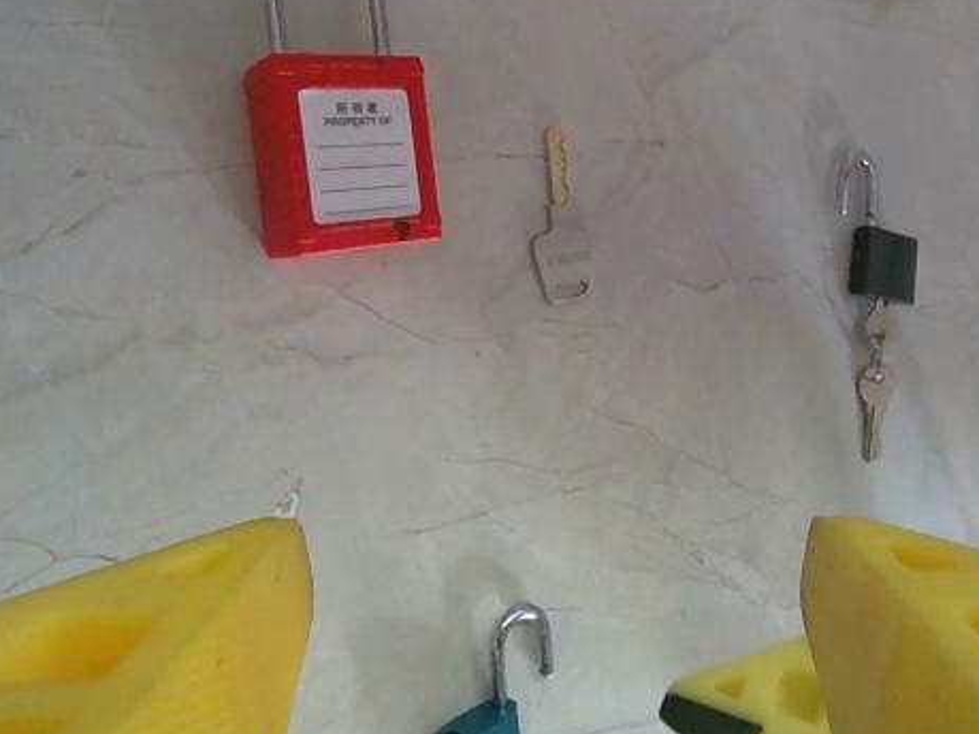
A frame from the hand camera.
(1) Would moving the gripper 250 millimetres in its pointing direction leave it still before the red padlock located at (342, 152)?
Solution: no
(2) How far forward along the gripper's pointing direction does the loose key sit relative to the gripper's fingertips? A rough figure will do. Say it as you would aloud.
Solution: one hundred fifty-eight millimetres
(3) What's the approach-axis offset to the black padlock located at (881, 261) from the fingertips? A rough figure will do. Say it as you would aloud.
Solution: two hundred thirty-five millimetres
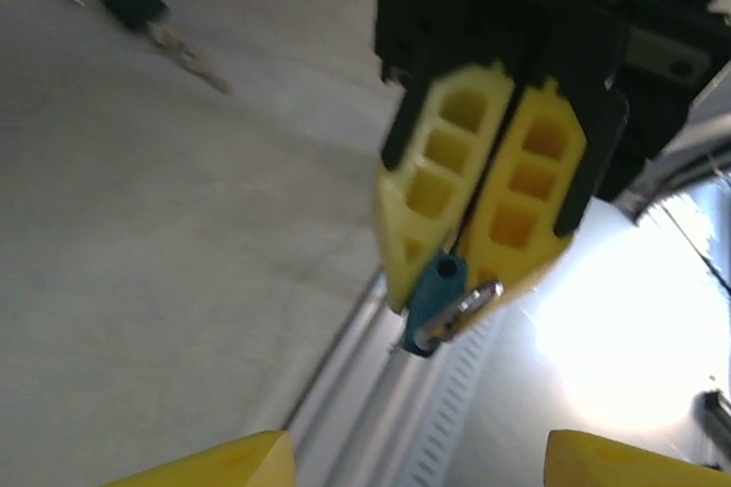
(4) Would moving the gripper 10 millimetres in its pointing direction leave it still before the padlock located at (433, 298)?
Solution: yes
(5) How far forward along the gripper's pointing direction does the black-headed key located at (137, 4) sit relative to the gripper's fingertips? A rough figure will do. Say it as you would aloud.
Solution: three hundred twenty-nine millimetres
